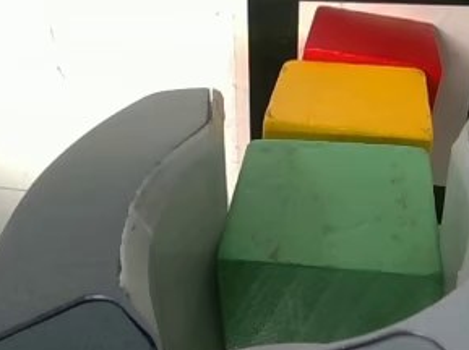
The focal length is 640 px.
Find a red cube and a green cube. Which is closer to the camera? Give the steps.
Red cube: at (343, 36), depth ≈ 19.5 cm
Green cube: at (317, 222), depth ≈ 11.6 cm
Depths: 11.6 < 19.5
Closer to the camera: green cube
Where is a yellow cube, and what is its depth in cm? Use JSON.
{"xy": [352, 98], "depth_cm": 16.2}
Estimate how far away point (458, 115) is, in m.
0.227
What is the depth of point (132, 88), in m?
0.251
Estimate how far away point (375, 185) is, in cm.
12.2
